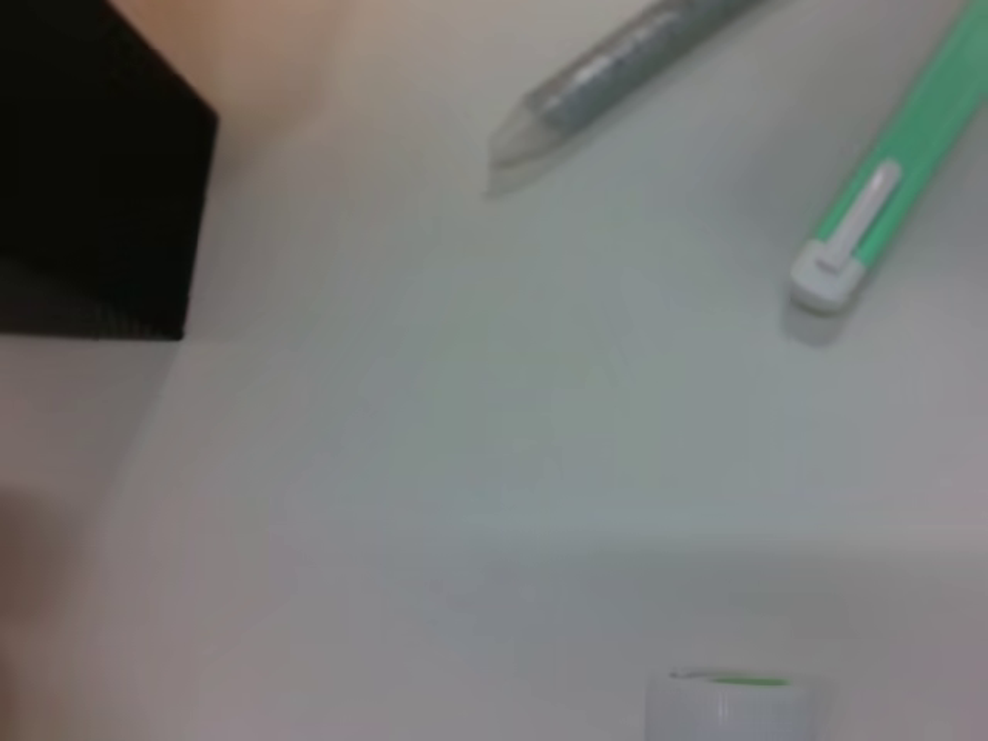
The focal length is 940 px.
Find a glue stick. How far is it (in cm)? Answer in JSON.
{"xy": [732, 710], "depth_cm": 21.5}
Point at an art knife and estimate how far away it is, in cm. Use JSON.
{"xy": [896, 186], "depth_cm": 22.9}
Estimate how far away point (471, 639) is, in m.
0.23
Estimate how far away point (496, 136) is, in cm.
26.7
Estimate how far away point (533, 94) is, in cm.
26.4
